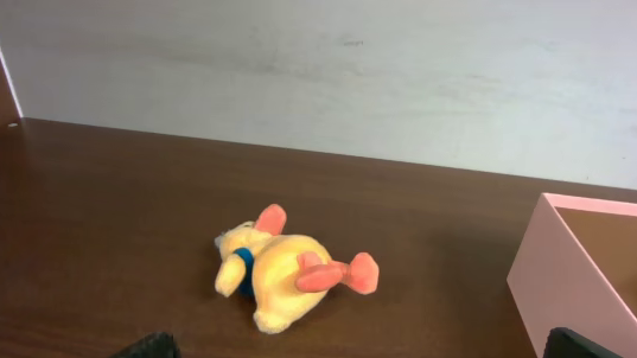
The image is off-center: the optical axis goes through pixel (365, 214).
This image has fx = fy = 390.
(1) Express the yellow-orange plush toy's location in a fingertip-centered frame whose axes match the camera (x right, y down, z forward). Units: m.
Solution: (-0.061, 0.007, 0.200)
